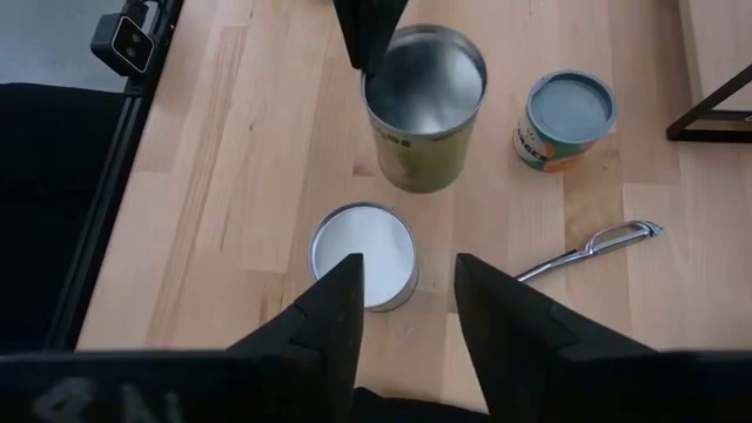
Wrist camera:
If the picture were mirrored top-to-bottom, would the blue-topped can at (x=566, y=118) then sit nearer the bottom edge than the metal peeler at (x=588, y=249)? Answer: Yes.
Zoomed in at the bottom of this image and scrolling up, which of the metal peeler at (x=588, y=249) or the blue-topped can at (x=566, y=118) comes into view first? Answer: The metal peeler.
